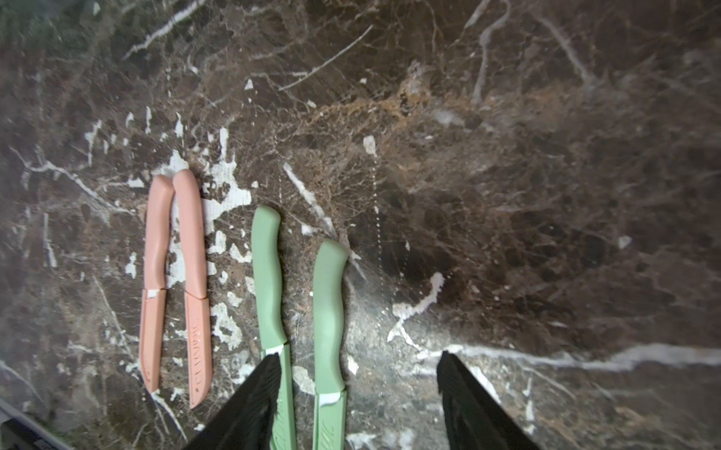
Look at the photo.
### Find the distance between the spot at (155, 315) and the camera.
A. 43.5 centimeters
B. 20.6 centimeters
B

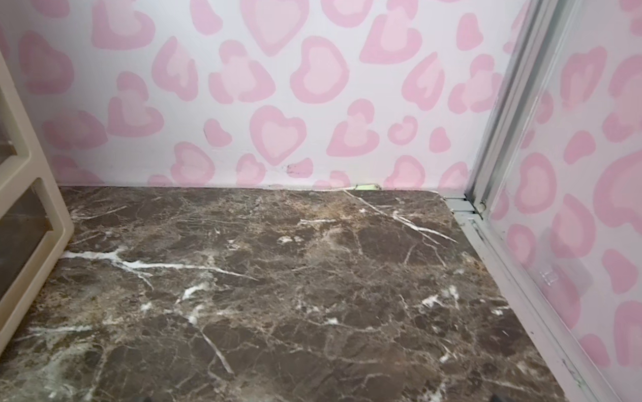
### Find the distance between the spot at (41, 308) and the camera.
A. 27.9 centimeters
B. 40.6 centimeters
A

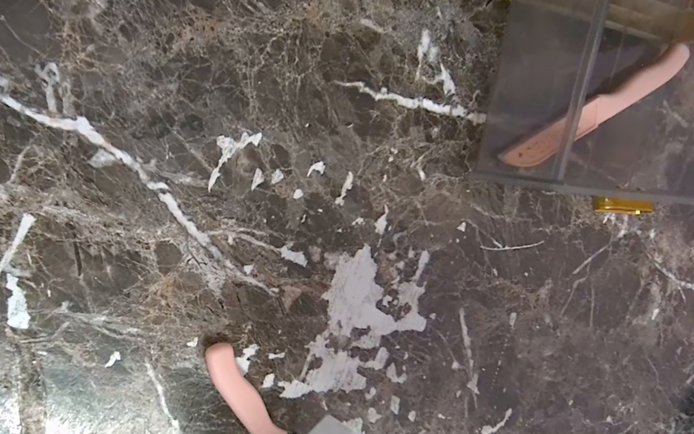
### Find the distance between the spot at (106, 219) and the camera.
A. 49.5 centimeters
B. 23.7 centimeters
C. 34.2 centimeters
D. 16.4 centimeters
B

